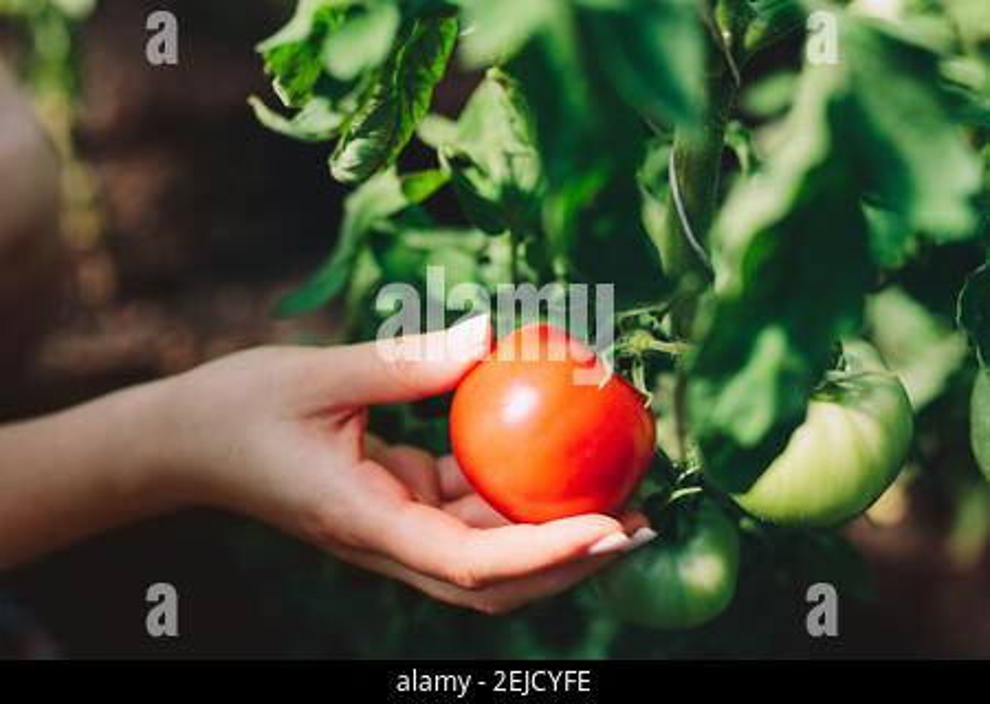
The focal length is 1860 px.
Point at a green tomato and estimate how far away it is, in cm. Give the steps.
Location: (839, 449)
Edges: (779, 524), (894, 377)
Size in the image = sqrt((894 - 779)**2 + (524 - 377)**2) = 187 px
Physical size ~ 6.5 cm
Distance = focal length * physical size / size in the image = 1860 * 6.5 / 187 = 64.7 cm
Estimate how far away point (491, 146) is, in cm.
75.9
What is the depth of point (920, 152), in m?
0.531
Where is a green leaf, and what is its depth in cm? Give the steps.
Location: (821, 254)
Edges: (707, 465), (918, 47)
Size in the image = sqrt((918 - 707)**2 + (465 - 47)**2) = 468 px
Physical size ~ 13.8 cm
Distance = focal length * physical size / size in the image = 1860 * 13.8 / 468 = 54.8 cm
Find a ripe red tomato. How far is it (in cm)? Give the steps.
Location: (551, 430)
Edges: (465, 379), (639, 482)
Size in the image = sqrt((639 - 465)**2 + (482 - 379)**2) = 202 px
Physical size ~ 7.4 cm
Distance = focal length * physical size / size in the image = 1860 * 7.4 / 202 = 68.1 cm
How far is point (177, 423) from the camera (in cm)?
78.0
